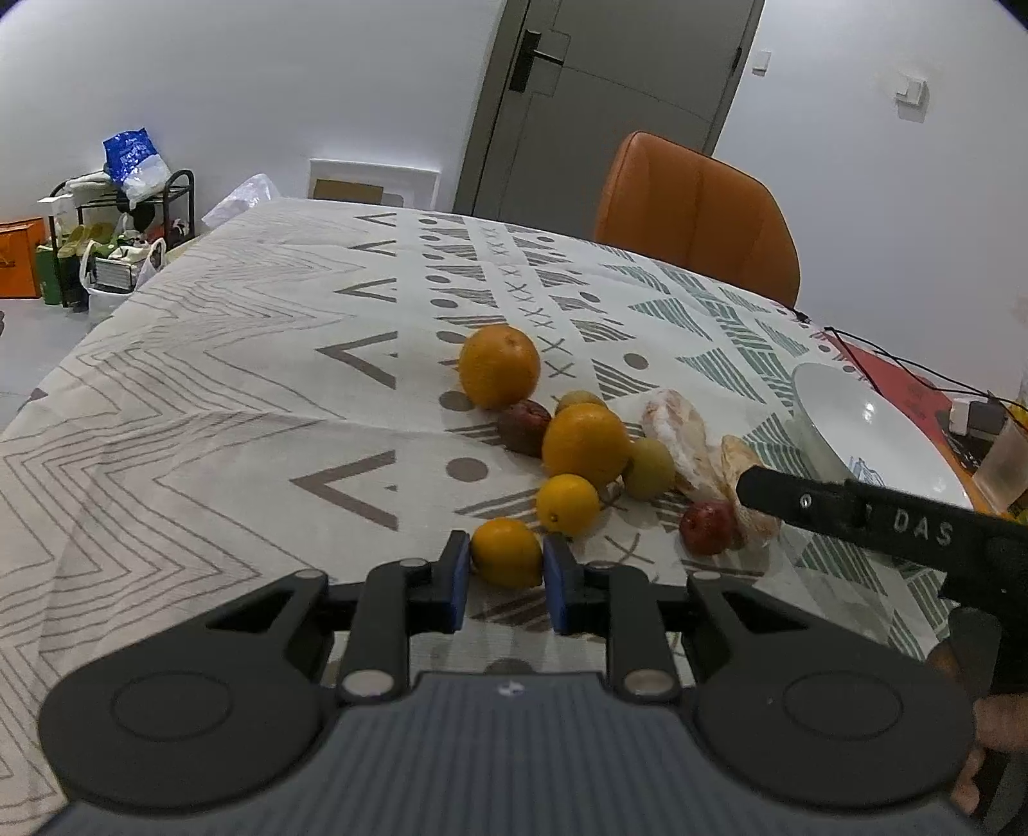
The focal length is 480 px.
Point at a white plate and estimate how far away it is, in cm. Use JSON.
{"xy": [847, 427], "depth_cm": 31.9}
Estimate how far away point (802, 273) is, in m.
1.090
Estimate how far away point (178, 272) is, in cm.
26.7
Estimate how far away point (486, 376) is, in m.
0.220
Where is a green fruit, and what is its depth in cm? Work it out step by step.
Pixel: (647, 474)
Opposite edges: (641, 499), (660, 442)
Apparent size = sqrt((660 - 641)**2 + (499 - 442)**2) = 60 px
Real size ~ 2.7 cm
Distance from the camera = focal length * real size / apparent size = 480 * 2.7 / 60 = 21.6 cm
